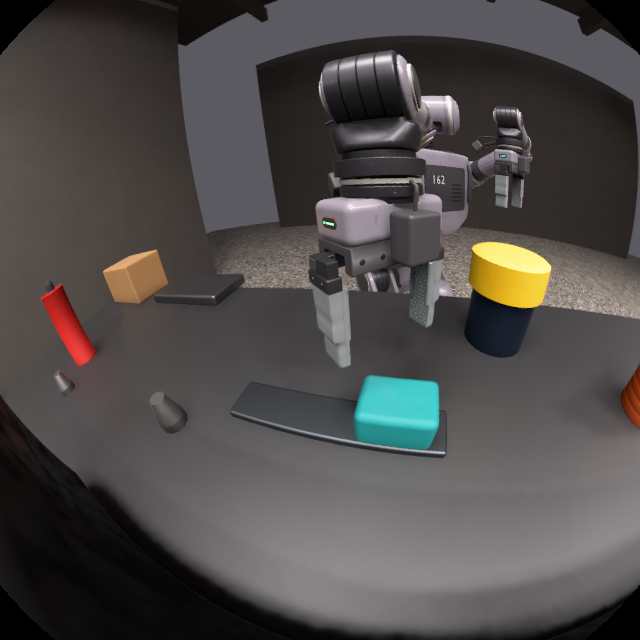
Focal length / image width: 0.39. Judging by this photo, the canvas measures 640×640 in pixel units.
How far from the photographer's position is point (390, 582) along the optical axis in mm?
117

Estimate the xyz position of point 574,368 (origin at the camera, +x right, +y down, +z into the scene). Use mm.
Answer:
(415, 79, 251)

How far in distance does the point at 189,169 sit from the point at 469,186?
9.994ft

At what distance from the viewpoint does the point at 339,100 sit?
0.391ft

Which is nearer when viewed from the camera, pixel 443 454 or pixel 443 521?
pixel 443 521

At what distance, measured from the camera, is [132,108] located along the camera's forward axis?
1.371m

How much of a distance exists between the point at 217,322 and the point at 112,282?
1.887 feet

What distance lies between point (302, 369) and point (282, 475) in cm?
16.4

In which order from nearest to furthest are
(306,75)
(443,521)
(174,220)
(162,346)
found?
(443,521) → (162,346) → (174,220) → (306,75)

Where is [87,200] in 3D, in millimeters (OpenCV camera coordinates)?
(-2024, -1040, 1324)

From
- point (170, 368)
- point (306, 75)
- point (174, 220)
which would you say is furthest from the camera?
point (306, 75)

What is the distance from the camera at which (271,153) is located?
4852 millimetres

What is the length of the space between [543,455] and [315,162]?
5818mm

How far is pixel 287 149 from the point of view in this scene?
4.710m

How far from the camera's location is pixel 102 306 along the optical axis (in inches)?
65.73

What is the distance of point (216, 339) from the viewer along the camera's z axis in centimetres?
45.4

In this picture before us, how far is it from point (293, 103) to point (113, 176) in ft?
14.583

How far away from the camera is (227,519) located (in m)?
0.179

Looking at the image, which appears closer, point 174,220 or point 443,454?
point 443,454

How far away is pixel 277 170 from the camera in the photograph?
5062mm

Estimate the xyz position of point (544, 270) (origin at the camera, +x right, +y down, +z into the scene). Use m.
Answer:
(0.292, -0.064, 0.229)

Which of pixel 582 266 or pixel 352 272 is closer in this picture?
pixel 352 272

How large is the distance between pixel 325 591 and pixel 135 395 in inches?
15.69
